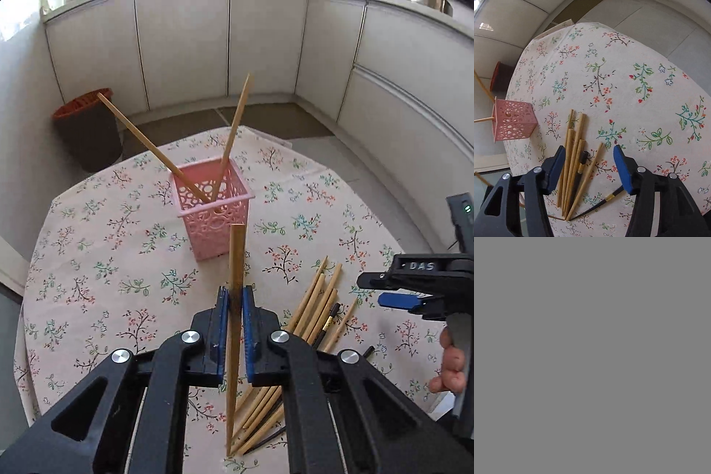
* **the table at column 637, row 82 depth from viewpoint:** 13.0 cm
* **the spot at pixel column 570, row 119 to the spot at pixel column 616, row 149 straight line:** 9.9 cm
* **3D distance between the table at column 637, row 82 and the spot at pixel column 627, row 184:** 11.7 cm
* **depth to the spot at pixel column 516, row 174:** 34.4 cm
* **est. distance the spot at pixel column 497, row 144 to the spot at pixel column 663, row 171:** 79.8 cm
